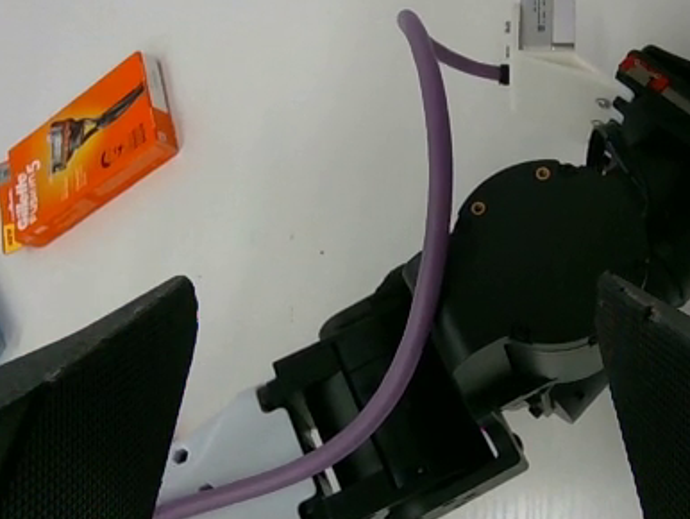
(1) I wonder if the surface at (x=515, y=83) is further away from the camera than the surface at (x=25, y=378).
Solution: yes
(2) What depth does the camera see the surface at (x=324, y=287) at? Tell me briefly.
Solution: Approximately 47.3 centimeters.
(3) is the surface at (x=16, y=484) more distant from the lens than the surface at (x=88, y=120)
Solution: no
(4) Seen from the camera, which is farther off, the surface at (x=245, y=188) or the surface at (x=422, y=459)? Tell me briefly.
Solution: The surface at (x=245, y=188) is more distant.
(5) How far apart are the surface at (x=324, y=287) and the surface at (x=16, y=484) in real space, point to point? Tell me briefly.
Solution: Looks like 38.8 centimeters.
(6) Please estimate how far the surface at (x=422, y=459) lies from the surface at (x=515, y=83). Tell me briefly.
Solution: About 16.4 centimeters.
